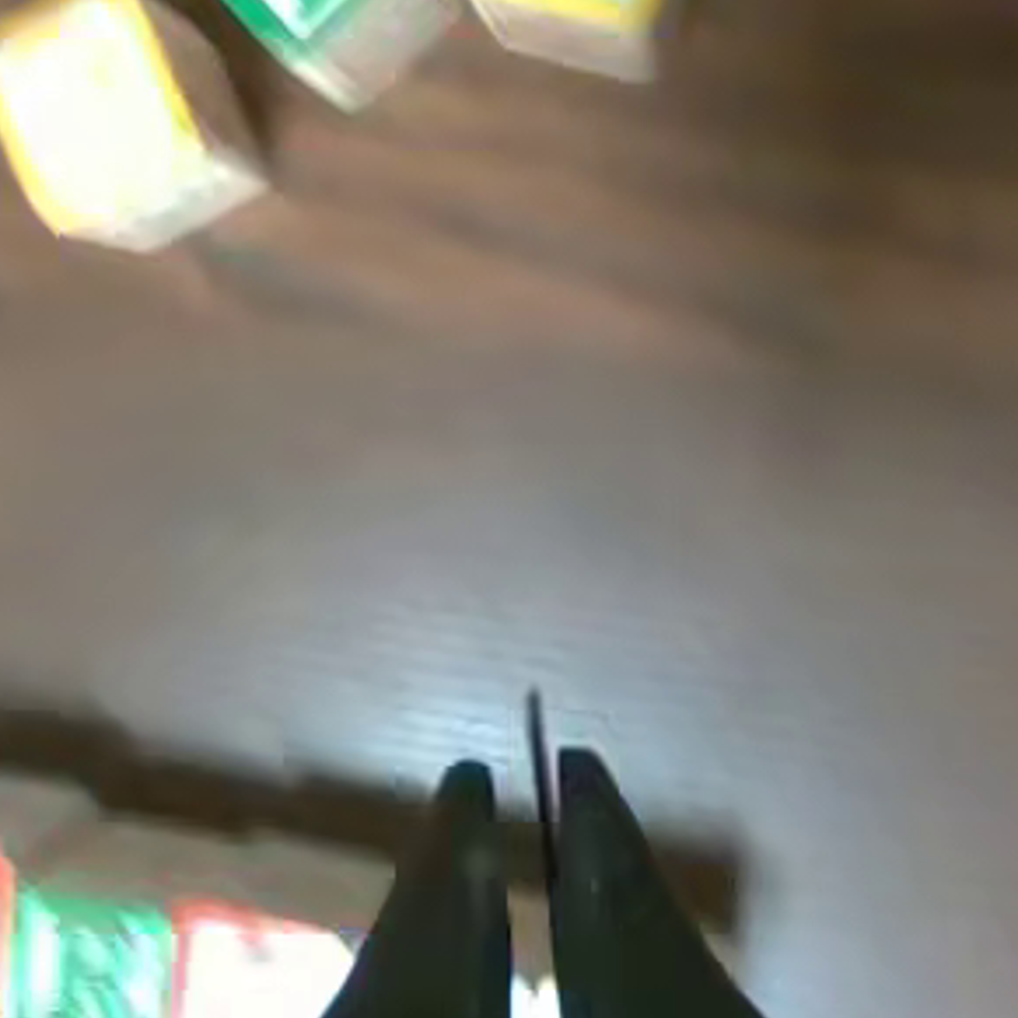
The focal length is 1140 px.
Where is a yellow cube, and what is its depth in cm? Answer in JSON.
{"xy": [99, 75], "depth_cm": 17.9}
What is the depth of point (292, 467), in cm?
21.0
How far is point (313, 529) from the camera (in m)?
0.21
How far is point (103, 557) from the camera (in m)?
0.22
